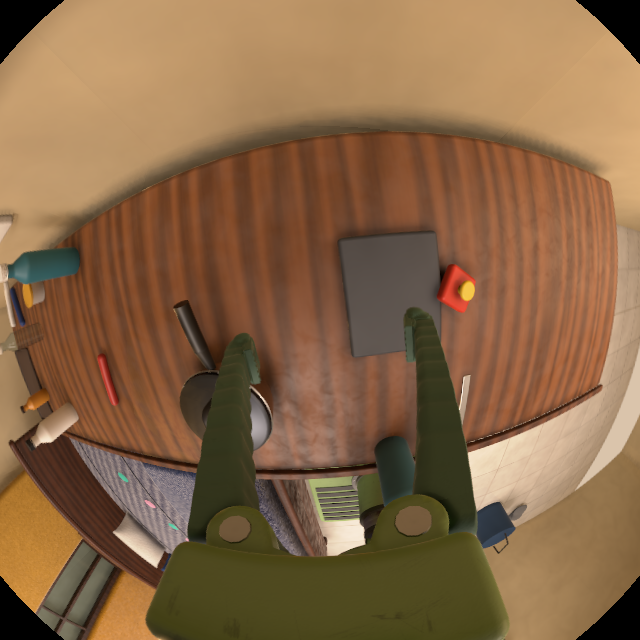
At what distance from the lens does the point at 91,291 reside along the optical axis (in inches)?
14.10

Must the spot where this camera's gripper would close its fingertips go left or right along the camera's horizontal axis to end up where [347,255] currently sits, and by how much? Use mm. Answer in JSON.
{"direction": "right", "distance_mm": 27}

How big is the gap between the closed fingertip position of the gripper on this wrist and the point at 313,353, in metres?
0.140

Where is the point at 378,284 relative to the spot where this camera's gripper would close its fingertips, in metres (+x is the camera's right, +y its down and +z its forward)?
(0.069, -0.066, 0.087)

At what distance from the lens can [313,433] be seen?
1.341 feet

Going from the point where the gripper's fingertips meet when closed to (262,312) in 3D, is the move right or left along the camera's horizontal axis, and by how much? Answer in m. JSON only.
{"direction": "left", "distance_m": 0.093}

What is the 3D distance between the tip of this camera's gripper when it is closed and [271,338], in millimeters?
156

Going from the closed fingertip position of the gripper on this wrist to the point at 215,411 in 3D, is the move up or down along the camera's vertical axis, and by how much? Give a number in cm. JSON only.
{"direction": "down", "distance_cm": 2.7}

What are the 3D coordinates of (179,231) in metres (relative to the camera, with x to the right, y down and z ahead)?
(-0.220, -0.139, 0.327)

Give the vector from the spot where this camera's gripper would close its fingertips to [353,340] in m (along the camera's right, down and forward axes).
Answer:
(0.038, 0.009, 0.109)

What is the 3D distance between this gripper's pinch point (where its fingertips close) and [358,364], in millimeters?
154

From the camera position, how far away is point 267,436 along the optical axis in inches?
13.08

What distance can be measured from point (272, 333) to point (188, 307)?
0.434 ft

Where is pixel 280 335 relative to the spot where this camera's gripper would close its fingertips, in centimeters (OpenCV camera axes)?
(-6.8, 0.4, 13.0)

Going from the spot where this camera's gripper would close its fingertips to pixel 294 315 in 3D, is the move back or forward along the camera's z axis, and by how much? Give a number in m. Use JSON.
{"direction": "forward", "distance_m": 0.121}

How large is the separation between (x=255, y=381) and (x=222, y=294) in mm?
197

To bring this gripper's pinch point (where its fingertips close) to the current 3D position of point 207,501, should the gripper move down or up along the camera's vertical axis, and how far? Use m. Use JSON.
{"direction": "down", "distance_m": 0.039}

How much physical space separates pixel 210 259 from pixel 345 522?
226.9 cm

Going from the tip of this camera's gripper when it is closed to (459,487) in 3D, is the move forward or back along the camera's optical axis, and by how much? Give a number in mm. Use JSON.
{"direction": "back", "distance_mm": 183}

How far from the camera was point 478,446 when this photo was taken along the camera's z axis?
396 millimetres
